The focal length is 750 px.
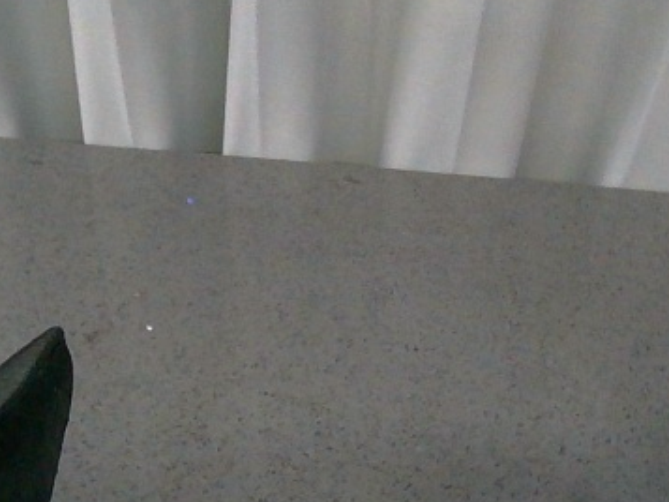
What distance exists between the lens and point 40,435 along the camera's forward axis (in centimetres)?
8.9

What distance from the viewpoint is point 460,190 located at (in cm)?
67.0

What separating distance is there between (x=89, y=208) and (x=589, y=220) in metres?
0.421

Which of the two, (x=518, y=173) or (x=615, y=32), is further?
(x=518, y=173)

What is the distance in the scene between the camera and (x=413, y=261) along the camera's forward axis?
57.6 centimetres

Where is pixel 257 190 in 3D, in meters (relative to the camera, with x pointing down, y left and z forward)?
(-0.054, 0.068, 0.653)

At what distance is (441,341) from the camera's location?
0.504 m

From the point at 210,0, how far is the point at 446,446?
425 millimetres

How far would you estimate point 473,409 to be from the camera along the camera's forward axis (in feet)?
1.499

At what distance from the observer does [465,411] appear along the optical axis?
455 millimetres

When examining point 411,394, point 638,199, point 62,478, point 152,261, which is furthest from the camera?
point 638,199

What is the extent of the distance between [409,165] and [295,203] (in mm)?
122

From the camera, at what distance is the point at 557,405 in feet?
1.516

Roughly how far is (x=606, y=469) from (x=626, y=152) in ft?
1.086

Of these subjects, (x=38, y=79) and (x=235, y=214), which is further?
(x=38, y=79)

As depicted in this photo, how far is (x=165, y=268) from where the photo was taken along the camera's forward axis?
55.4cm

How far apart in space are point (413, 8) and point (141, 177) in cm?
27.8

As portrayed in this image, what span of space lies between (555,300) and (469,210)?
0.127m

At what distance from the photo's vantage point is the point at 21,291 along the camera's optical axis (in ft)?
1.713

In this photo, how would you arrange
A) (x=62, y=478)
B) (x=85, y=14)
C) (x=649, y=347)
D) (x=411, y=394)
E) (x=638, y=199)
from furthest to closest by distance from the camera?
(x=638, y=199), (x=85, y=14), (x=649, y=347), (x=411, y=394), (x=62, y=478)

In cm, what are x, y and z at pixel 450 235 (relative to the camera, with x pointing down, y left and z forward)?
(-1.4, -9.3, 60.9)

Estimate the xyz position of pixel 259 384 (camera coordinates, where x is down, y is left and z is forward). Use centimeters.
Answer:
(8.1, 4.6, 46.3)

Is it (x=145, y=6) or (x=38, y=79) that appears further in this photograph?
(x=38, y=79)
